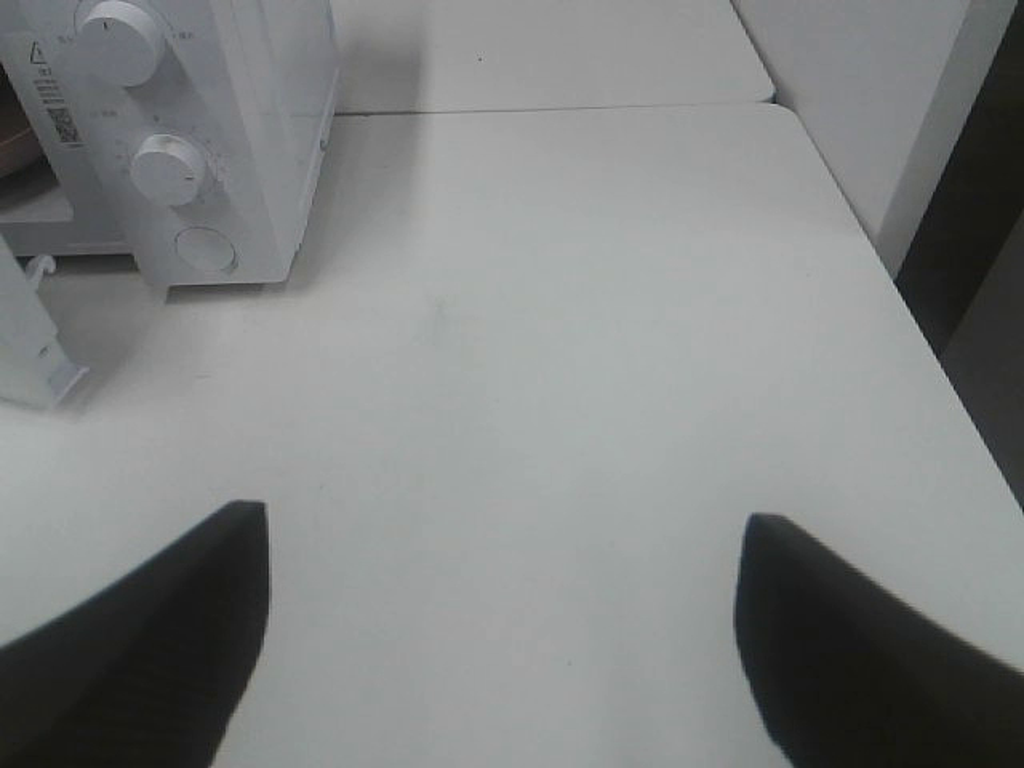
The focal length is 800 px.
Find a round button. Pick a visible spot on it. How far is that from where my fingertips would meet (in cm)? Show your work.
Where the fingertips would meet: at (513, 562), depth ≈ 12.0 cm
Round button: at (168, 167), depth ≈ 44.3 cm
Ahead = object depth − fingertip depth = 44.3 − 12.0 = 32.3 cm
Right of the fingertips ≈ -18.9 cm
Down from the fingertips ≈ -13.4 cm
Straight-line distance = √(ahead² + right² + down²) = √(32.3² + (-18.9)² + (-13.4)²) = 39.7 cm
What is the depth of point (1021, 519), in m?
0.406
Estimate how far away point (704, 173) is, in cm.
62.4
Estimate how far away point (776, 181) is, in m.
0.615
